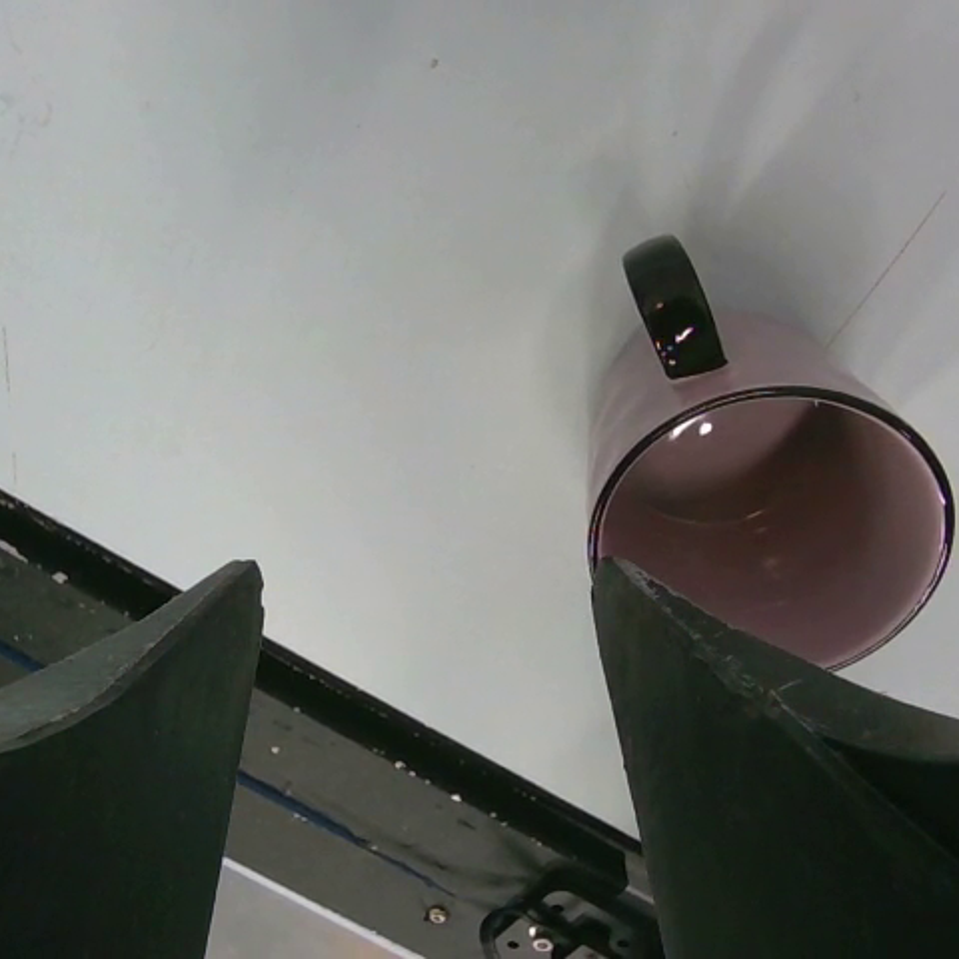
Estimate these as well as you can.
the depth move for the handle to reach the mug, relative to the camera, is farther
Sliding the handle over to the mug would move it in the image in this vertical direction: down.
To bring the handle to the horizontal middle of the image, push it to the left.
